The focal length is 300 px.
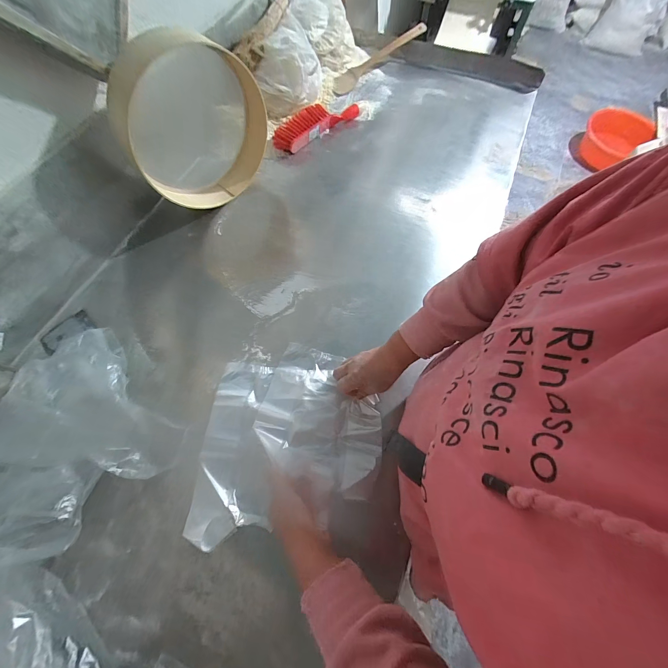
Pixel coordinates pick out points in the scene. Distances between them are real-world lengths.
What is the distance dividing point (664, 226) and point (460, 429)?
0.590 feet

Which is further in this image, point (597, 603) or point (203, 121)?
point (203, 121)

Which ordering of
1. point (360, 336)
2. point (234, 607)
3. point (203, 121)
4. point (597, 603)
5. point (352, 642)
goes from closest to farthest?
point (597, 603), point (352, 642), point (234, 607), point (360, 336), point (203, 121)

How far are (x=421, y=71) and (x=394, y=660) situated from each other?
1438 millimetres

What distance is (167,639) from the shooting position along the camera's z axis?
16.19 inches

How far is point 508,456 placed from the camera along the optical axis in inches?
7.41

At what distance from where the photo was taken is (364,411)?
50.9 centimetres

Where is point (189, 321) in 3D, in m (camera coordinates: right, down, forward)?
(-0.298, -0.025, 0.617)

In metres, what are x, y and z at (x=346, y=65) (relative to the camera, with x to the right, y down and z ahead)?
(0.042, -0.909, 1.011)

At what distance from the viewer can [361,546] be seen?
474mm

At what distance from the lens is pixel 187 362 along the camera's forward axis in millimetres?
576

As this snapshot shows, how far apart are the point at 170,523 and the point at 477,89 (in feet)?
4.60

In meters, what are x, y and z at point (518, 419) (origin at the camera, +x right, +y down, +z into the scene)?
(0.121, 0.056, 0.196)

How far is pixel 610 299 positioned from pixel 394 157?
79.6 centimetres

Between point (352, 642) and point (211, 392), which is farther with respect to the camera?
point (211, 392)

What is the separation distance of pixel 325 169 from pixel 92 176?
53.3 centimetres

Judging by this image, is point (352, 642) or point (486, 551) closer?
point (486, 551)

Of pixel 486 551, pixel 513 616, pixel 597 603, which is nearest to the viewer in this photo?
pixel 597 603

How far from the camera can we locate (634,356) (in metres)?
0.15

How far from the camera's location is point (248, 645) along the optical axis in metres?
0.41

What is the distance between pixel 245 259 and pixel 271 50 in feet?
1.93

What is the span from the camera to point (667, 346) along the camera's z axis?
0.457 feet

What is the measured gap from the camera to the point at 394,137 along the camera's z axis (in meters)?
0.86
